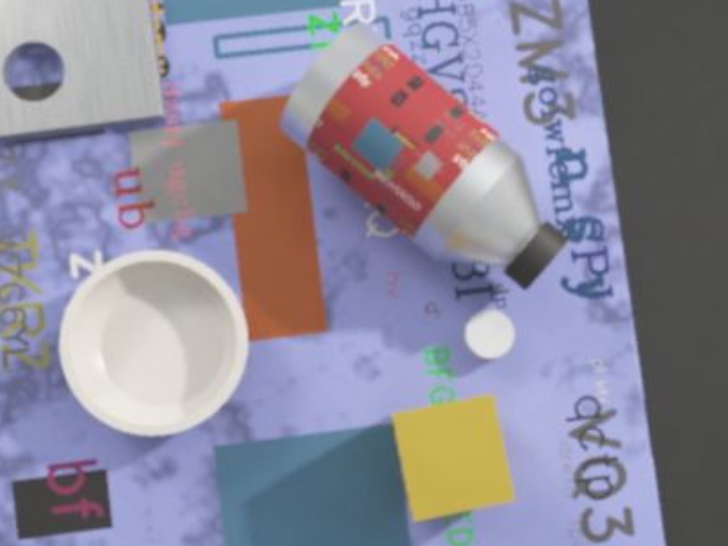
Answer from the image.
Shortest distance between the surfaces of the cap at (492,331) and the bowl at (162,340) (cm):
10 cm
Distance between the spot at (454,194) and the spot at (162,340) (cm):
15 cm
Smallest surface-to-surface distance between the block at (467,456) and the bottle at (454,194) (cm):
5 cm
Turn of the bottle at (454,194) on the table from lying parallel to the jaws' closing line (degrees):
40 degrees
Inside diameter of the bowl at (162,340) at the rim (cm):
7 cm
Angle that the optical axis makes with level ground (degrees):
81 degrees
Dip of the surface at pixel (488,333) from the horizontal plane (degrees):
0 degrees
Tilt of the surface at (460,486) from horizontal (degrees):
0 degrees
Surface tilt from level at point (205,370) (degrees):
1 degree
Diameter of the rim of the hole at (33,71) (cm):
3 cm
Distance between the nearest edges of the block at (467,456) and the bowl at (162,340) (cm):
7 cm
